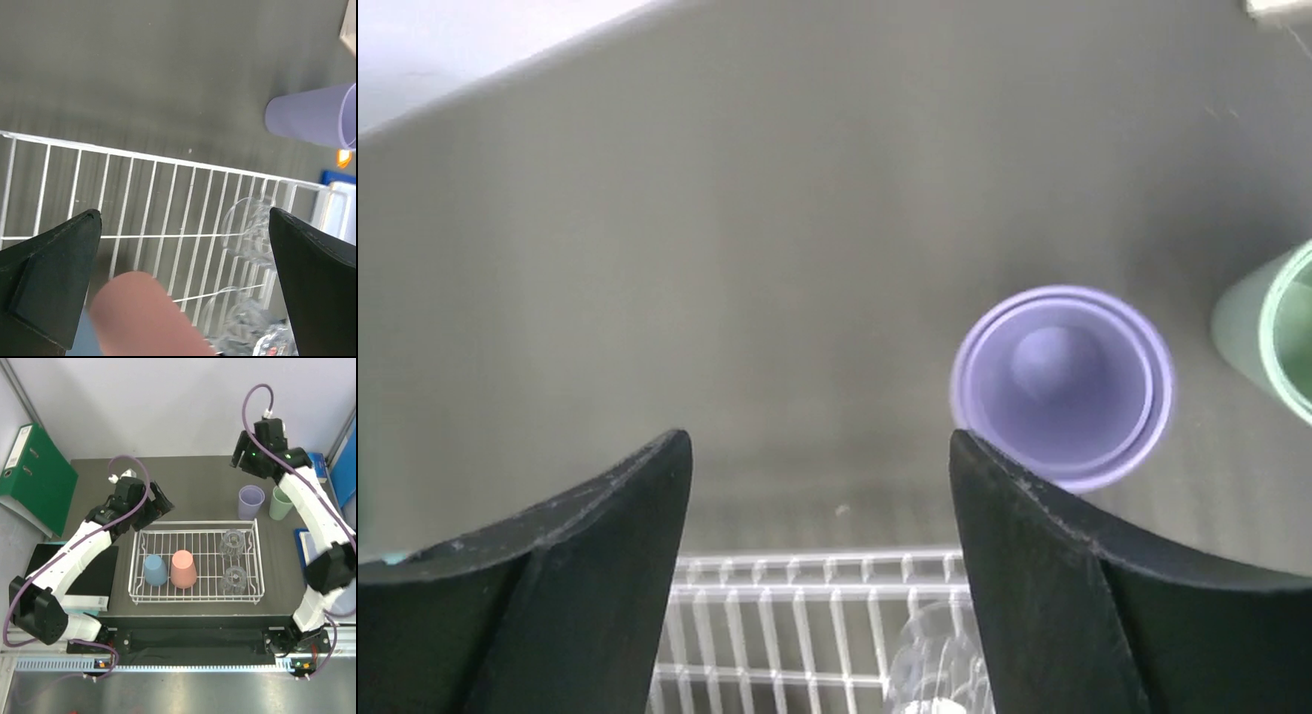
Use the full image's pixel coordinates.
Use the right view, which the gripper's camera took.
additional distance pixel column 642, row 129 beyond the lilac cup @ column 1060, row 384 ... 12 cm
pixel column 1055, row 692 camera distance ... 8 cm
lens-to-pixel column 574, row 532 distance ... 8 cm
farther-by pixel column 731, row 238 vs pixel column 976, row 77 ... 7 cm
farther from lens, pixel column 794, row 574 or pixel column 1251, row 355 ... pixel column 794, row 574
